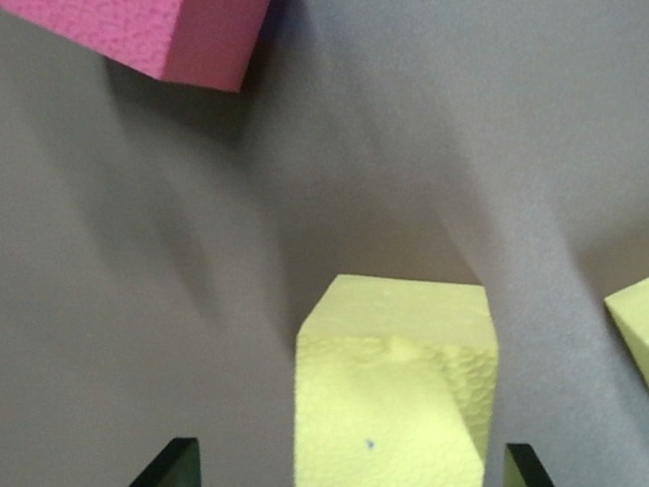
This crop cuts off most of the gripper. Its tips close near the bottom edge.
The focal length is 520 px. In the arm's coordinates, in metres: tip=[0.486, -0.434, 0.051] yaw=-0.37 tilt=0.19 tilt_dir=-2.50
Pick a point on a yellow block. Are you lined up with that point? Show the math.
Yellow block: pixel (396, 416)
Going straight down, the gripper lands at: (352, 469)
Error right in the picture ≈ 0.015 m
Error up in the picture ≈ 0.023 m
Picture right, in the arm's axes = (cos(yaw), sin(yaw)) = (cos(-0.37), sin(-0.37)) = (0.932, -0.362)
Picture up, in the arm's axes = (-sin(yaw), cos(yaw)) = (0.362, 0.932)
Move = error right × picture right + error up × picture up = 0.015 × (0.932, -0.362) + 0.023 × (0.362, 0.932) = (0.022, 0.016) m
Goal = tip + move = (0.486, -0.434) + (0.022, 0.016) = (0.508, -0.418) m
Length of the move = √(0.022² + 0.016²) = 0.027 m
Lined up (within 0.02 m)? 0.027 ≥ 0.02, so no
